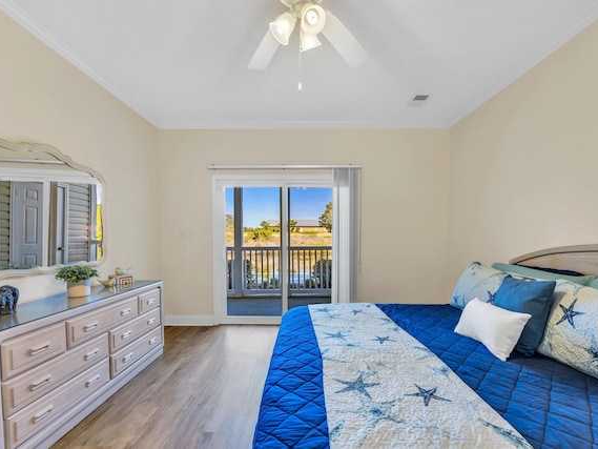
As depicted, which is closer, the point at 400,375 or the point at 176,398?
the point at 400,375

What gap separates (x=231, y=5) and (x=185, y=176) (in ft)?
7.39

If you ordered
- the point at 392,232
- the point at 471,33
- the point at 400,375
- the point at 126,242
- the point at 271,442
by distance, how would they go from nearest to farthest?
the point at 271,442 < the point at 400,375 < the point at 471,33 < the point at 126,242 < the point at 392,232

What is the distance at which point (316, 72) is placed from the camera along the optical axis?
236cm

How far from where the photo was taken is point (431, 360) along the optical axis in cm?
134

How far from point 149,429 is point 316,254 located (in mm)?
2793

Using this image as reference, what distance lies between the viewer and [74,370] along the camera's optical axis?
5.72ft

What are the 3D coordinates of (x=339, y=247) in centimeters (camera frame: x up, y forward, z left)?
(-30, 351, -53)

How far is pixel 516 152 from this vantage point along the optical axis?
7.76 feet

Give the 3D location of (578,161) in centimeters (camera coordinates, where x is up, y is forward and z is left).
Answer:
(43, 183, -188)

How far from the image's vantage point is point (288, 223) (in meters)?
3.68

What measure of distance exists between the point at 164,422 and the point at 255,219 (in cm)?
241

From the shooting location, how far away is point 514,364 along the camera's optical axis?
1.36 m

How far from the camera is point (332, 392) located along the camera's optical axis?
3.57ft

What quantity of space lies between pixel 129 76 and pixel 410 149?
316cm

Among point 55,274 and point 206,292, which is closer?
point 55,274

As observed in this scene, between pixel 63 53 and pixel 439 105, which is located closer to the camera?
pixel 63 53

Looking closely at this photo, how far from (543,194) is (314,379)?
2.24 m

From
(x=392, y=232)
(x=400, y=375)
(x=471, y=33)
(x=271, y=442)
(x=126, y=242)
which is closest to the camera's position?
(x=271, y=442)

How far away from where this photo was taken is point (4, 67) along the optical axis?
169cm

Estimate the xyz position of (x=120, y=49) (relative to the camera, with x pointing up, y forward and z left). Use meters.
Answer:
(1.34, 2.08, 1.37)

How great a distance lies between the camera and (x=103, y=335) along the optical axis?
6.56 feet

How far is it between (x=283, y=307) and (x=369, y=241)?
4.76ft
